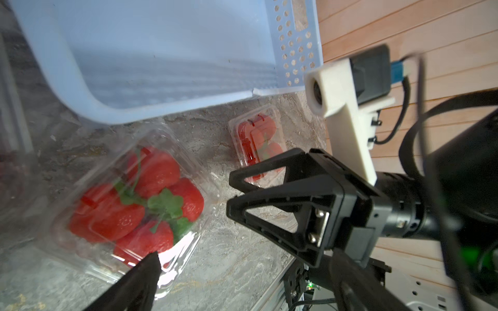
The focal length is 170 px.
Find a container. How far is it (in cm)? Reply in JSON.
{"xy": [102, 230], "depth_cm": 11.4}
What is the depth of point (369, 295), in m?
0.066
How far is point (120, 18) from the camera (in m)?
0.151
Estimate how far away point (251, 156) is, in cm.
22.3
